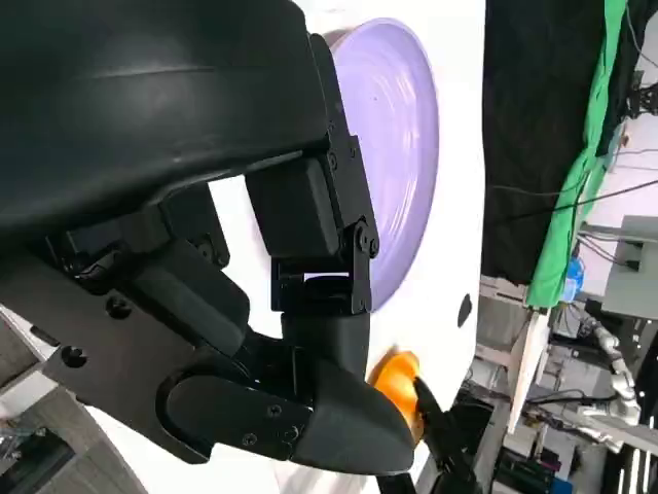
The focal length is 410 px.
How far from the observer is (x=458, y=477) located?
0.389 meters

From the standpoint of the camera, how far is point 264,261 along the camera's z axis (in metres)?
0.247
